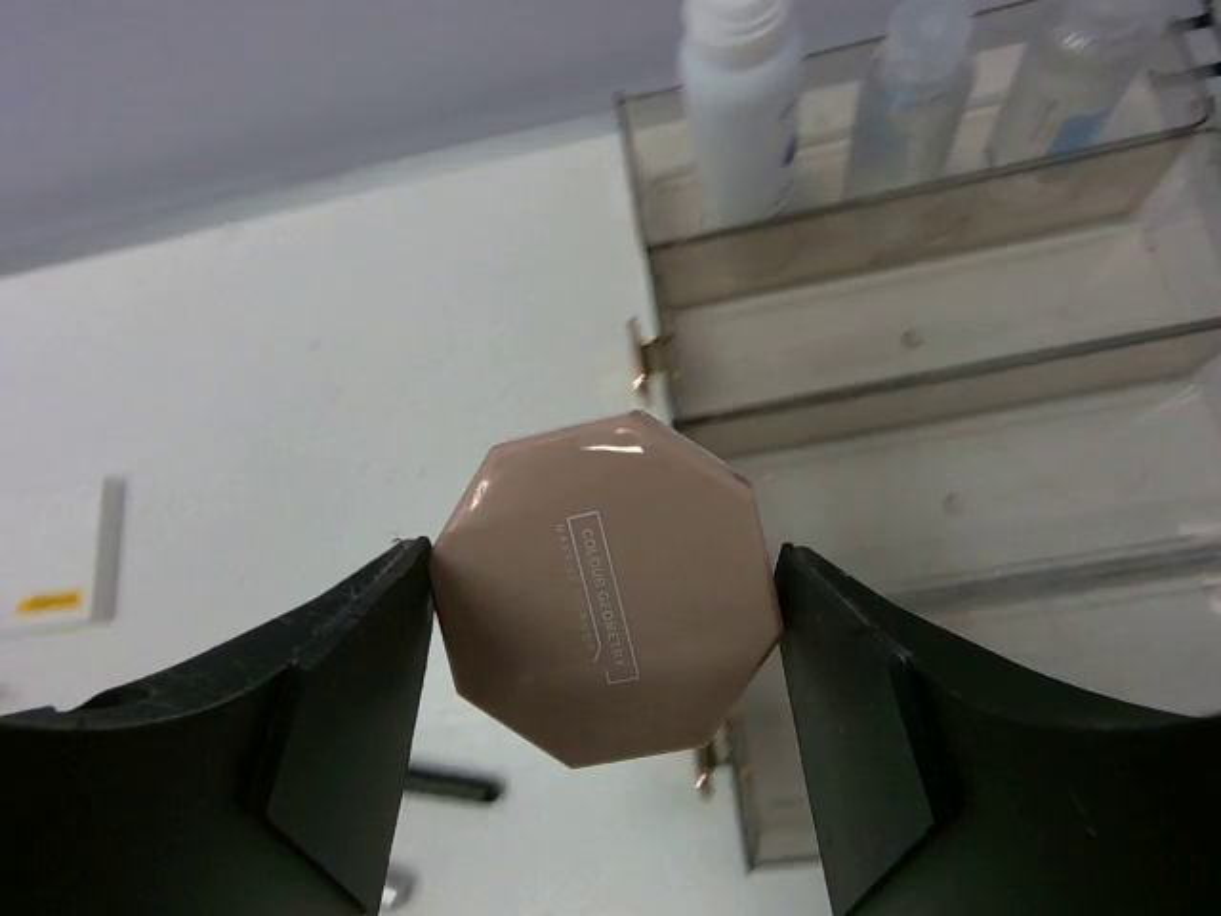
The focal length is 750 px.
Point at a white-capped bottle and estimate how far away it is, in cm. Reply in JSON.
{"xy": [739, 56], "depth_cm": 24.4}
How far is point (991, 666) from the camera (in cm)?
8.5
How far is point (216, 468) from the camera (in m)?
0.40
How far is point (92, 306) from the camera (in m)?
0.45
